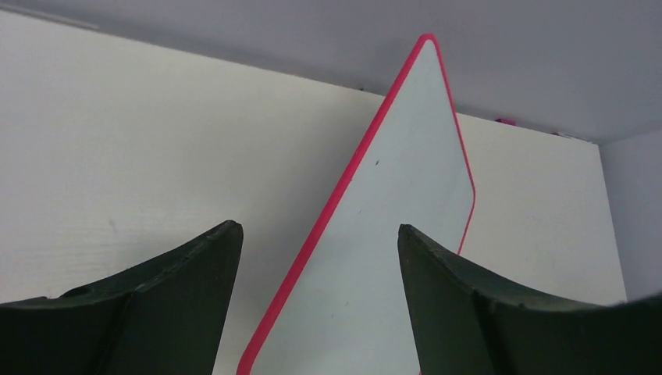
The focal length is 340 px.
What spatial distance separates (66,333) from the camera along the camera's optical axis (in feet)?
0.175

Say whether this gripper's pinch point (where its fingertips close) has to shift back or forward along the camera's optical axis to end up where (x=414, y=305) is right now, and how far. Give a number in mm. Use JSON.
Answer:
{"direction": "back", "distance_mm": 27}

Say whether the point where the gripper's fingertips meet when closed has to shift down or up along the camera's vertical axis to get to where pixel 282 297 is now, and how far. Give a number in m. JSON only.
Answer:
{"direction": "down", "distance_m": 0.046}

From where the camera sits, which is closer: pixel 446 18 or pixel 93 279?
pixel 93 279

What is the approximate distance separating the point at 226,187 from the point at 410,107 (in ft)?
0.677

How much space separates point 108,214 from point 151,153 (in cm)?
7.0

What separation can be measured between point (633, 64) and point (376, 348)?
482 millimetres

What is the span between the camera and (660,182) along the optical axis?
26.70 inches

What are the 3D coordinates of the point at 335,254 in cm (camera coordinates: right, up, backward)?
(0.4, -4.4, -23.6)

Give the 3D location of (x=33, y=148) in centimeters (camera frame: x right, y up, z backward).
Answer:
(-26.2, 3.8, -29.5)

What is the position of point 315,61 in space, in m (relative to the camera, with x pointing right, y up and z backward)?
(-0.016, 0.161, -0.416)

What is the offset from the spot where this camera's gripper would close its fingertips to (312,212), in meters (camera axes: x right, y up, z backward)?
(-0.015, -0.007, -0.257)

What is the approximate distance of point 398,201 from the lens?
0.302 metres

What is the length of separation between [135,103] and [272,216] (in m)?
0.181

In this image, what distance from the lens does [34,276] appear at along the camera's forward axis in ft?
0.920

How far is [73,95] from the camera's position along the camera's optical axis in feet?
1.037

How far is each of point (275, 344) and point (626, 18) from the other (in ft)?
1.503

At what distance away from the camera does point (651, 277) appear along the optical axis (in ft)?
2.240

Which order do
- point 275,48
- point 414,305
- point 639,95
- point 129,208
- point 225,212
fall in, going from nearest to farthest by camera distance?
point 414,305 → point 129,208 → point 225,212 → point 275,48 → point 639,95

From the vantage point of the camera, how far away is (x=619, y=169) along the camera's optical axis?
73.9 centimetres

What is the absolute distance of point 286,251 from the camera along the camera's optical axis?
0.382 metres

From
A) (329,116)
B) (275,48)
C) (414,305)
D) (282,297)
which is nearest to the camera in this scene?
(414,305)

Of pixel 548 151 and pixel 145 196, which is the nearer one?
pixel 145 196

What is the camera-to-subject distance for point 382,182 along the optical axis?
278mm

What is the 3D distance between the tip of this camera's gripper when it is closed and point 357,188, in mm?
106

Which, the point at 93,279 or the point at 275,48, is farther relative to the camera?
the point at 275,48

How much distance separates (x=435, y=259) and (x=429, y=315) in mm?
18
